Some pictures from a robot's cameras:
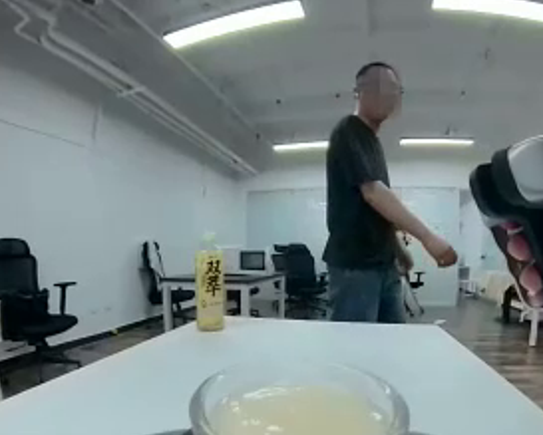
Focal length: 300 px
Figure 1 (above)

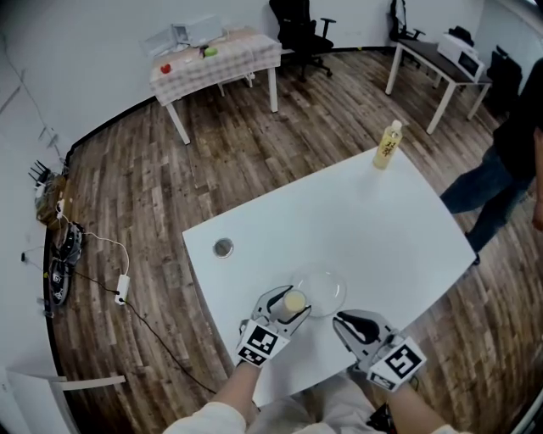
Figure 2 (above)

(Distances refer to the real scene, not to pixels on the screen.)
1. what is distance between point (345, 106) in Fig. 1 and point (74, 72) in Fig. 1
4.10 m
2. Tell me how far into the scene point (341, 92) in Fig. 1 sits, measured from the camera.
4.90 m
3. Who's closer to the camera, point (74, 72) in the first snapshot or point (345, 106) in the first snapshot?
Point (74, 72) in the first snapshot
